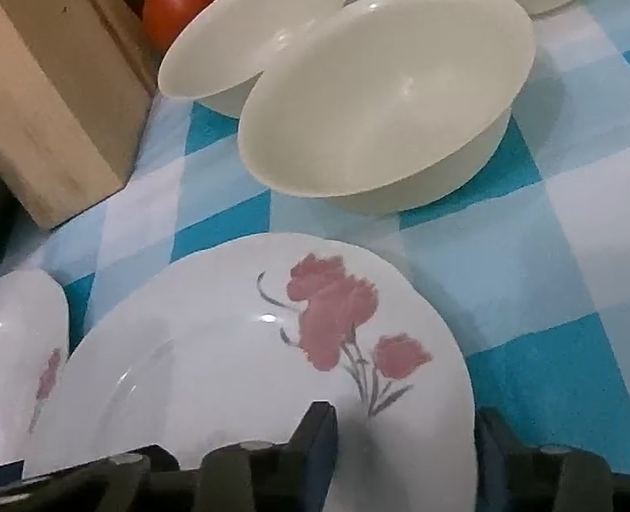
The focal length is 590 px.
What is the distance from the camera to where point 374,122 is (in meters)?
0.26

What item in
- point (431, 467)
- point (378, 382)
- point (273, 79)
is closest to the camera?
point (431, 467)

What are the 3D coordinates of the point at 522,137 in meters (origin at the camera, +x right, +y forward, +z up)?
(0.078, 0.219, 0.046)

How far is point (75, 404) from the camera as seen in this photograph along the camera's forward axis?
7.99 inches

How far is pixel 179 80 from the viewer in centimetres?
30.8

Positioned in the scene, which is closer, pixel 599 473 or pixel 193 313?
pixel 599 473

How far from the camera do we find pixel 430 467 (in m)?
0.13

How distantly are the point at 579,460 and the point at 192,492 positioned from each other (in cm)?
6.3

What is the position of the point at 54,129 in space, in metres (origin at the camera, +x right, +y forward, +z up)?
(-0.148, 0.314, 0.071)

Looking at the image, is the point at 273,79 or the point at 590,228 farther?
the point at 273,79

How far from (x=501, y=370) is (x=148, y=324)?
0.12m

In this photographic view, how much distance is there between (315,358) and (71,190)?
0.754ft

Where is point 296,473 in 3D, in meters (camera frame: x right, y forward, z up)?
(-0.004, 0.099, -0.037)

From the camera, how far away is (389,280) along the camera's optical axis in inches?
6.66

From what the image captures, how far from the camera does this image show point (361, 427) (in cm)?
15.2

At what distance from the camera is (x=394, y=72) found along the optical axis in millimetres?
246

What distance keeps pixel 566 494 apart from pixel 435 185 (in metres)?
0.13

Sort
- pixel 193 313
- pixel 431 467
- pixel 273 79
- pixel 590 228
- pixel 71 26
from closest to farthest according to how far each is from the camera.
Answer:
pixel 431 467
pixel 590 228
pixel 193 313
pixel 273 79
pixel 71 26

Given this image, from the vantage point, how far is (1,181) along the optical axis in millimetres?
358

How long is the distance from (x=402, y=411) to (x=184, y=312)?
92mm

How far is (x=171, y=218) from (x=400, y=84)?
0.13 metres

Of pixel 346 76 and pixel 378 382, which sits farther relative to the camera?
pixel 346 76

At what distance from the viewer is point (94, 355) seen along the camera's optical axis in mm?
212
